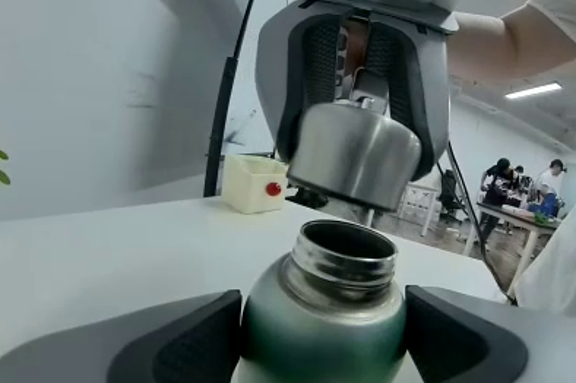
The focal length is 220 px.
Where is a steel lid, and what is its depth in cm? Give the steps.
Position in the image: (354, 149)
Edges: (341, 198), (370, 112)
Size in pixels = √((370 − 341)² + (198 − 112)²) = 91 px
Actual size ≈ 3.1 cm
Depth = focal length × actual size / size in pixels = 220 × 3.1 / 91 = 7.5 cm
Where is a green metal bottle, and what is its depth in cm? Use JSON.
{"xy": [317, 367], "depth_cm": 6.7}
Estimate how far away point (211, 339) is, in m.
0.069
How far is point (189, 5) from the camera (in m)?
0.662
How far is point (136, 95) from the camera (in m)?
0.577
